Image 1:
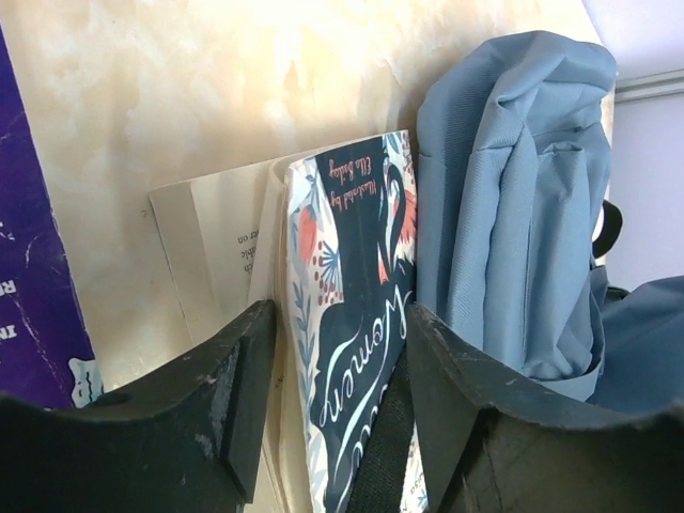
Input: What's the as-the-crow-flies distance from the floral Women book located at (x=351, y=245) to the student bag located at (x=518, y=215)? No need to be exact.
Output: 0.10 m
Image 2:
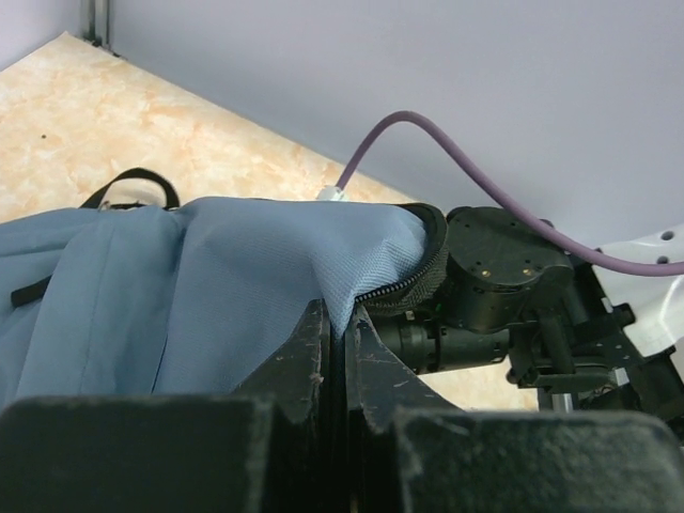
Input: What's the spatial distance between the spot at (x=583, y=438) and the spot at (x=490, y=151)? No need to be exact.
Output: 0.68 m
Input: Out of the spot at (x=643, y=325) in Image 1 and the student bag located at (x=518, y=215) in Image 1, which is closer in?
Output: the student bag located at (x=518, y=215) in Image 1
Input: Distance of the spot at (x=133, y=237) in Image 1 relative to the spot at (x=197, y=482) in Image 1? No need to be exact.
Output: 0.10 m
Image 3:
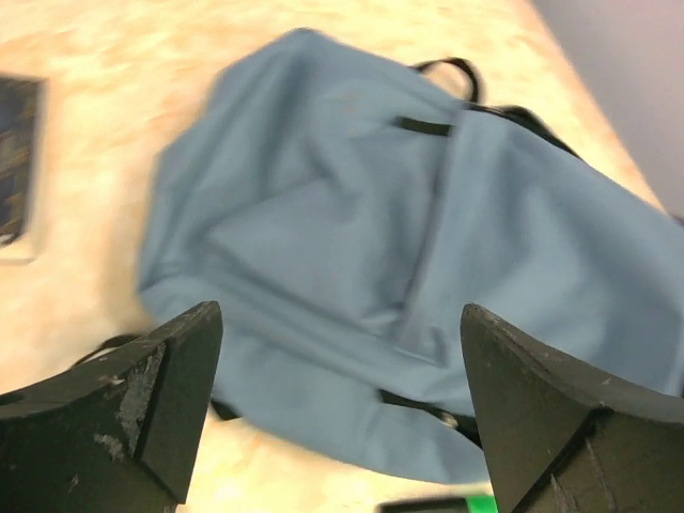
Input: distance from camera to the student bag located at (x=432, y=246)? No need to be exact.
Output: 0.34 m
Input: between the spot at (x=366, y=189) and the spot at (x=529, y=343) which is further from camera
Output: the spot at (x=366, y=189)
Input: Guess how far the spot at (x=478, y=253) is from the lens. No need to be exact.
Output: 0.36 m
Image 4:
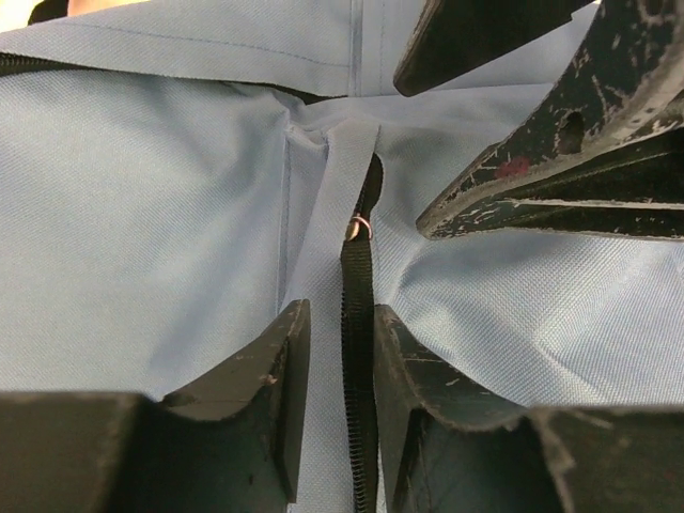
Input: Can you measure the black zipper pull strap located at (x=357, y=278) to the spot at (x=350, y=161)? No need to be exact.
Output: 0.04 m
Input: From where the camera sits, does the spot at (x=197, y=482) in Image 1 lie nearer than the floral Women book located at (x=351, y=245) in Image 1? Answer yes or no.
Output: yes
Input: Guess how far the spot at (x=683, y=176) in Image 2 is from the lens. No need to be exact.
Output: 0.63 m
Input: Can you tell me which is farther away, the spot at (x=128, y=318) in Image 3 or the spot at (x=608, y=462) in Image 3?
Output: the spot at (x=128, y=318) in Image 3
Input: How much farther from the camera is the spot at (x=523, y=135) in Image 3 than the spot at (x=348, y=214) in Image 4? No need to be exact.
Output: 0.26 m
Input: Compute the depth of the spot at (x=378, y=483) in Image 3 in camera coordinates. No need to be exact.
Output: 0.37 m
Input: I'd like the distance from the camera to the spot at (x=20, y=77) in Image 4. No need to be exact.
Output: 0.20 m
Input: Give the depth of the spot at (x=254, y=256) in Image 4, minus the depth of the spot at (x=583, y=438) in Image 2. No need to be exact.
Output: 0.17 m
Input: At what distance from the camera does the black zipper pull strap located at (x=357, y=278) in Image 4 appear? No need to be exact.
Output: 0.16 m
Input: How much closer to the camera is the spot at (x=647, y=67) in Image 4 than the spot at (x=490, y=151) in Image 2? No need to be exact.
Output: 0.60 m
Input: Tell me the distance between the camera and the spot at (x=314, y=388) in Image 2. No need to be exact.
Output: 0.08 m
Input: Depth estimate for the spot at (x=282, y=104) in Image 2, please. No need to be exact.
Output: 0.68 m
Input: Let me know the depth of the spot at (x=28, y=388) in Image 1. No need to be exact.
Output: 0.10 m
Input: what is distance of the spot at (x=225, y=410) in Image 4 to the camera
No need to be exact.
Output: 0.07 m
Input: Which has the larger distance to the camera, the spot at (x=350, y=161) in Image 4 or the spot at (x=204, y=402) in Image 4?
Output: the spot at (x=350, y=161) in Image 4
